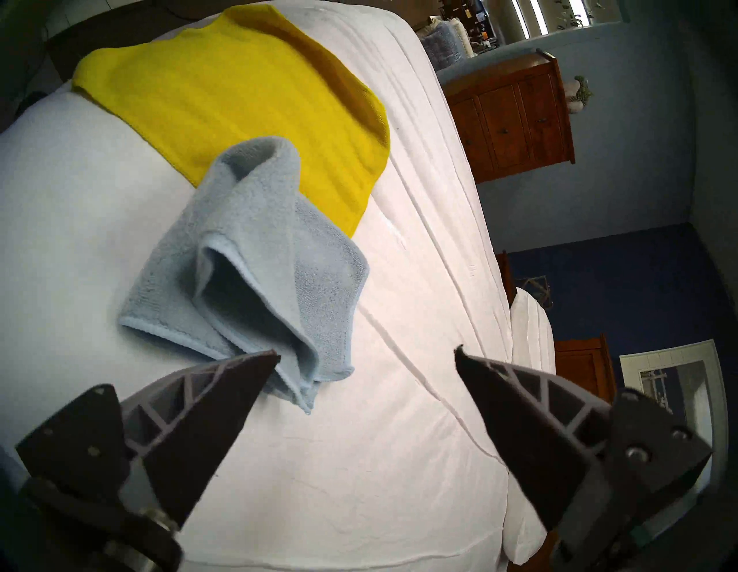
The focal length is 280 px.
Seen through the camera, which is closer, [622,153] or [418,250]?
[418,250]

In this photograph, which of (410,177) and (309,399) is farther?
(410,177)

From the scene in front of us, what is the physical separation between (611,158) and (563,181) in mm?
396

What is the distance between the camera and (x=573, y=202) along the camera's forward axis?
82.60 inches

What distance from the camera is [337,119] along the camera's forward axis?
0.969ft

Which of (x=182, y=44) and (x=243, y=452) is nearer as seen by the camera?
(x=243, y=452)

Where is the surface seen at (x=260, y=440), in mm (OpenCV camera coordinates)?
(-63, 97, 160)

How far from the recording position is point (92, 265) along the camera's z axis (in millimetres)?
109

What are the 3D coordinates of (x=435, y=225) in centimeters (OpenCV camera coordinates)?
(13.1, -10.2, 51.7)

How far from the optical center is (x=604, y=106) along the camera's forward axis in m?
1.522

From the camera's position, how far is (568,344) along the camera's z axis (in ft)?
5.570

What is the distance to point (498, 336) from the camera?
3.102 ft

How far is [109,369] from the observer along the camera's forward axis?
10.6 cm

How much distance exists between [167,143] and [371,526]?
1.133 ft

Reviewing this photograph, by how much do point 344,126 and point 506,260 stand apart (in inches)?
97.71

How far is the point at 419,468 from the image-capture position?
1.057ft

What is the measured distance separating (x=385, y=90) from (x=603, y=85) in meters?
2.090

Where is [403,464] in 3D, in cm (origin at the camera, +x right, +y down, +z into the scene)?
(4.3, 20.5, 29.3)

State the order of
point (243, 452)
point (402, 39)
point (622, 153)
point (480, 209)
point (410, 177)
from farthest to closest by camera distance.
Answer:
point (622, 153) > point (480, 209) > point (402, 39) > point (410, 177) > point (243, 452)

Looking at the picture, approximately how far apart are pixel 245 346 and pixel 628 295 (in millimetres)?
2631

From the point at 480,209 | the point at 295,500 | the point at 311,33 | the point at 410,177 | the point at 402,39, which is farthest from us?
the point at 480,209

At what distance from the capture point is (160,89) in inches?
6.04

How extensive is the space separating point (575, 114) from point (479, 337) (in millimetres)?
1953
